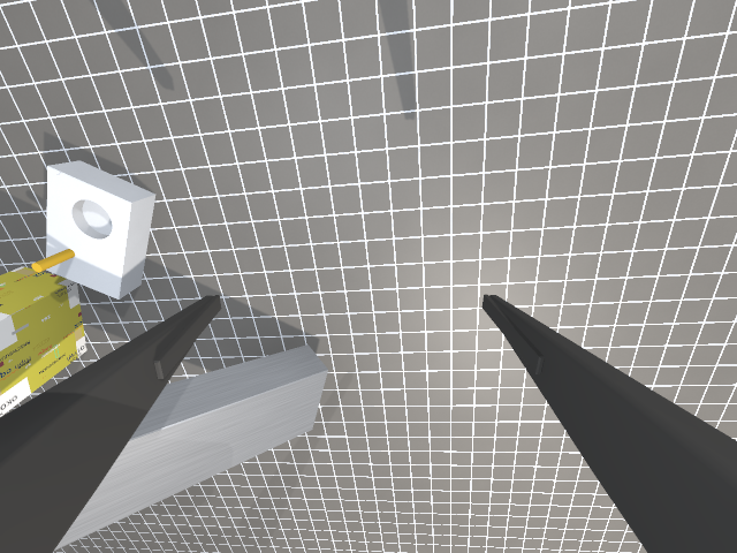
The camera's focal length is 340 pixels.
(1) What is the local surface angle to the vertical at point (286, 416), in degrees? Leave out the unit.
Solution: 46
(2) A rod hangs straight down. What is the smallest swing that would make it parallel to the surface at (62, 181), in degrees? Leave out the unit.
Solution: 89
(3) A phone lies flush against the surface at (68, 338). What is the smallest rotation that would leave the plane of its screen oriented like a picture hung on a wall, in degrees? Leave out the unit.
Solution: 0
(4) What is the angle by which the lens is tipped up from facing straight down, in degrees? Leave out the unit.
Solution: 26
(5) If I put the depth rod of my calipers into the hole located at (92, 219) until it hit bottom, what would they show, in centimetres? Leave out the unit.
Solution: 0.7
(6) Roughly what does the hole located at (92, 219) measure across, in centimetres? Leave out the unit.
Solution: 2.1
